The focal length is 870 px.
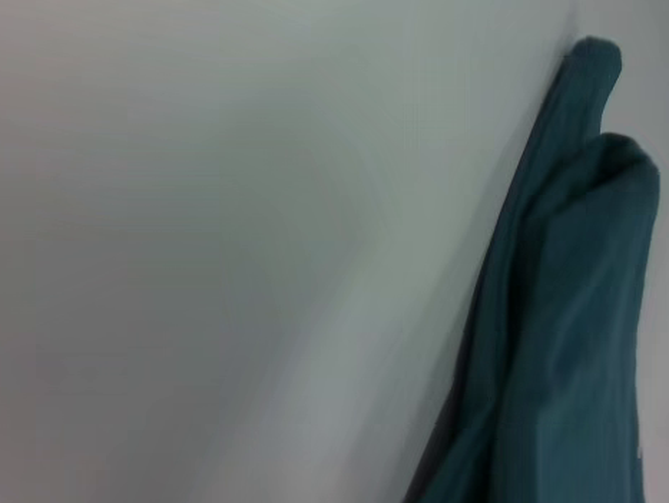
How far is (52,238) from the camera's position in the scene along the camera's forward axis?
0.310 ft

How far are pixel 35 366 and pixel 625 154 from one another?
26.3 centimetres

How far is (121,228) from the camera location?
0.343 feet

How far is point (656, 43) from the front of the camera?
1.755ft

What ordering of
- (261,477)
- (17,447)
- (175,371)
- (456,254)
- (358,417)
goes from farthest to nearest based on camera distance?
(456,254)
(358,417)
(261,477)
(175,371)
(17,447)

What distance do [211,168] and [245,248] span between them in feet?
0.051

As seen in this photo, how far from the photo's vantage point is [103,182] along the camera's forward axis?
0.101 m

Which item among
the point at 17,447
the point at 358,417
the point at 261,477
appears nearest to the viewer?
the point at 17,447

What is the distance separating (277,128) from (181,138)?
0.084 feet

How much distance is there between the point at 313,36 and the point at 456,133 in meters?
0.078

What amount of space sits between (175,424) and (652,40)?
0.470 m

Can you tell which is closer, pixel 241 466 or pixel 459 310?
pixel 241 466

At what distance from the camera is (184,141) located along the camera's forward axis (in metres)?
0.114

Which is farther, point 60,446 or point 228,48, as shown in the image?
point 228,48

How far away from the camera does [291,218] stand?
14.3cm

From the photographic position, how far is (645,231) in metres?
0.299

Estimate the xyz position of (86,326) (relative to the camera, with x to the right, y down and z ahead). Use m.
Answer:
(-0.029, 0.009, 0.101)

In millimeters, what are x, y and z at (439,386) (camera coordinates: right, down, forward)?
(26, 33, 218)

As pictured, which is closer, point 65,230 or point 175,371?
point 65,230

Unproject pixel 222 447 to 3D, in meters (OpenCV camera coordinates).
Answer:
(-0.017, 0.029, 0.130)

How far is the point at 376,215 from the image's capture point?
0.175 m

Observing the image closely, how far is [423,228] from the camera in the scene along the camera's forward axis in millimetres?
200

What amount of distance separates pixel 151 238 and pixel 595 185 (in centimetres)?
22.9
